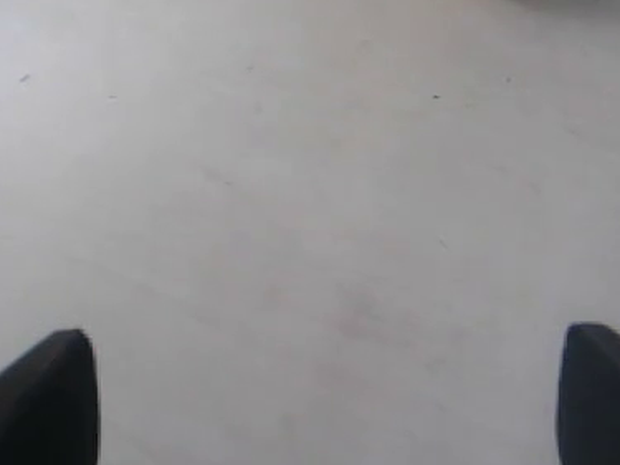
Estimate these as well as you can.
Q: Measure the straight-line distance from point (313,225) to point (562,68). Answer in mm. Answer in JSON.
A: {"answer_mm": 121}
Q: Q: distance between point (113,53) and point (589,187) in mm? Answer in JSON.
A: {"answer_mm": 206}
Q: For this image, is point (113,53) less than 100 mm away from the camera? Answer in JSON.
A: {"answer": false}
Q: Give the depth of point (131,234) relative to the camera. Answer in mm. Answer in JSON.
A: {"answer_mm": 343}
